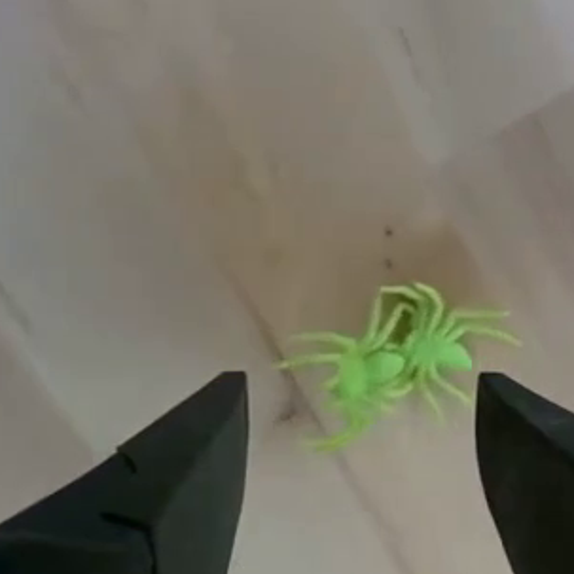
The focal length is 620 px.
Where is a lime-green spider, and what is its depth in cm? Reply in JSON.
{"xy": [440, 326], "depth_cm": 13.2}
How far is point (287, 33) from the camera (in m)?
0.114
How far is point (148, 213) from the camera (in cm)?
12.1
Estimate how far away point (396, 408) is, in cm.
13.7
